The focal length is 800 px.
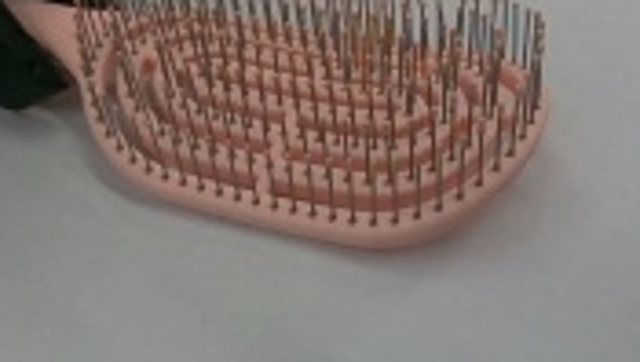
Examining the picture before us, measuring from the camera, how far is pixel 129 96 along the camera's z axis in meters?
0.20

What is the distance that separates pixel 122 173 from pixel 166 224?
0.076 feet

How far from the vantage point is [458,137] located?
18.8 cm

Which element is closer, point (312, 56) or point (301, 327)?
point (301, 327)

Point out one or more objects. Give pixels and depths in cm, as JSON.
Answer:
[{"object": "brush", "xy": [323, 115], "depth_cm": 19.3}]

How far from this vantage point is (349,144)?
0.19 meters

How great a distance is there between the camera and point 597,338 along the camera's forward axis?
165mm

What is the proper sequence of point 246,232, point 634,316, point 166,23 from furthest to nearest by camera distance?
point 166,23 > point 246,232 > point 634,316

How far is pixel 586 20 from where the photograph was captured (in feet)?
0.79

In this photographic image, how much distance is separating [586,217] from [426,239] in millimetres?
38

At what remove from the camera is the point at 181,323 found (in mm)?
174

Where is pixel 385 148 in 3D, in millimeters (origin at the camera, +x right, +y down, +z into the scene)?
(15, -8, 187)

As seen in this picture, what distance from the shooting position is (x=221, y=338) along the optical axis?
170 millimetres

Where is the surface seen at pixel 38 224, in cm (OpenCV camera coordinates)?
(-7.0, 1.1, 19.6)

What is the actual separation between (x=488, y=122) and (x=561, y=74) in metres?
0.04

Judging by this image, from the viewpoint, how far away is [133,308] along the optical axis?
6.97 inches

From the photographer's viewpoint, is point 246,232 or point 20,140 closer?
point 246,232

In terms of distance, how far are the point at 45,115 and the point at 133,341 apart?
8.7 cm
